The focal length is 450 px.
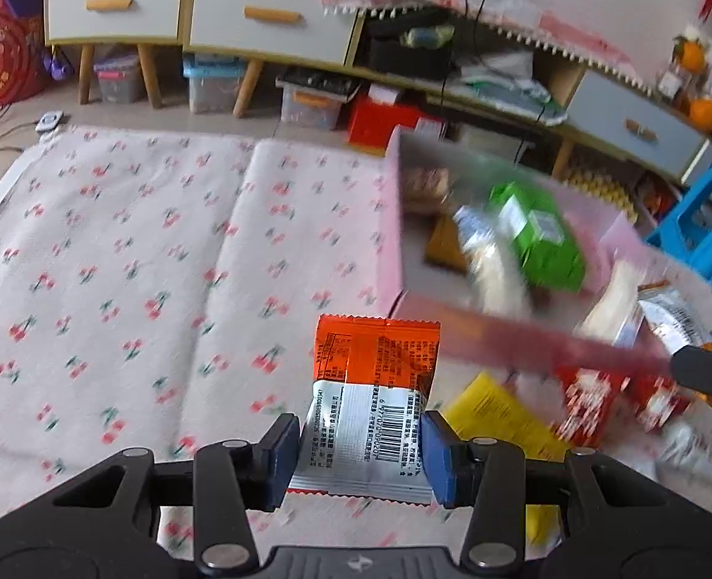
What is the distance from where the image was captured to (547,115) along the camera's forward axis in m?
0.96

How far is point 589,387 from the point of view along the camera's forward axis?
0.24 meters

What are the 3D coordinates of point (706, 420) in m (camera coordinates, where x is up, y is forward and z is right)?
(-0.109, 0.296, 0.309)

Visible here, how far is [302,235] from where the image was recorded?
31.3 centimetres

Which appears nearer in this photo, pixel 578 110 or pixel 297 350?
pixel 297 350

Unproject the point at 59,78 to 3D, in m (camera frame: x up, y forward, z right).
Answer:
(0.567, 0.906, -0.773)

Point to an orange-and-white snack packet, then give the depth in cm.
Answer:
(372, 402), 15.1 cm

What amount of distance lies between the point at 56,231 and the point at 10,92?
3.701 ft

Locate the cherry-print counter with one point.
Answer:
(118, 282)

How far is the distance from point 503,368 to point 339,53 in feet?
2.85

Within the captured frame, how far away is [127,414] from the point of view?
19.8 cm

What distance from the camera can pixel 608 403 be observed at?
0.761 feet

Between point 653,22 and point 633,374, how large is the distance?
1.33 metres

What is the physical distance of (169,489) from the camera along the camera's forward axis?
0.09m

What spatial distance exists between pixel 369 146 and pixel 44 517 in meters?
1.09

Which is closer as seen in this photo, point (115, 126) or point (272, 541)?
point (272, 541)

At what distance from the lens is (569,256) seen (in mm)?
314

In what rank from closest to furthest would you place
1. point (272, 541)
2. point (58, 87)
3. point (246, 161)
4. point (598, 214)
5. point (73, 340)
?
point (272, 541), point (73, 340), point (246, 161), point (598, 214), point (58, 87)

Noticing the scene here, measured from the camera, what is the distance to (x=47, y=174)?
0.29 metres
